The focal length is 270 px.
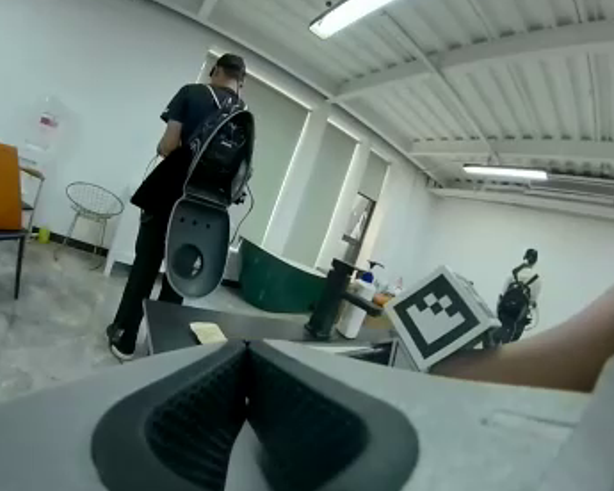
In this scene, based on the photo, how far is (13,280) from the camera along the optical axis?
3.686 ft

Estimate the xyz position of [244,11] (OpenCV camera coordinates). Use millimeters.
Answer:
(-534, -2430, 2122)

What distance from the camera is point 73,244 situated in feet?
6.670

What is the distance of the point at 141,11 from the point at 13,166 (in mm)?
2221

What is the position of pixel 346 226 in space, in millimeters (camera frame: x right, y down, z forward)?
(648, -301, 4486)

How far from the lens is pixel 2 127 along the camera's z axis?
130.5cm

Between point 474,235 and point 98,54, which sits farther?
point 474,235

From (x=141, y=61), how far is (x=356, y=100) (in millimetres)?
2772

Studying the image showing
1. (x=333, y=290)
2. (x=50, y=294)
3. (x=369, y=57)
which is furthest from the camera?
(x=369, y=57)

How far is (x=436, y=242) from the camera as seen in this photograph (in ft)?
16.457

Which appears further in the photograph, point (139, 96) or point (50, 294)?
point (139, 96)

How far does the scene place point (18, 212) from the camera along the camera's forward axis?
0.958m

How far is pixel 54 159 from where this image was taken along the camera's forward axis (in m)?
1.713

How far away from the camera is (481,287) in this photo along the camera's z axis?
4.325 meters

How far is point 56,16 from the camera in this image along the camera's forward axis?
1.281 meters

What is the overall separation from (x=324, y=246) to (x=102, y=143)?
3.251m

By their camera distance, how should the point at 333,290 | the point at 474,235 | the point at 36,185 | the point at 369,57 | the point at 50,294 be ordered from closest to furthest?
the point at 333,290 → the point at 50,294 → the point at 36,185 → the point at 369,57 → the point at 474,235

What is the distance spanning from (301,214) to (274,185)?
0.601 metres

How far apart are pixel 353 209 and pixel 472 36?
118.34 inches

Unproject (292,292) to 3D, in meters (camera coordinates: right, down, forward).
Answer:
(-0.148, 0.521, 2.973)

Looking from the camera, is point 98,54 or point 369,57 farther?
point 369,57

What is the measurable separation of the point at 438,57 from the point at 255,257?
8.883ft

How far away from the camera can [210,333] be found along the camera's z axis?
428 millimetres
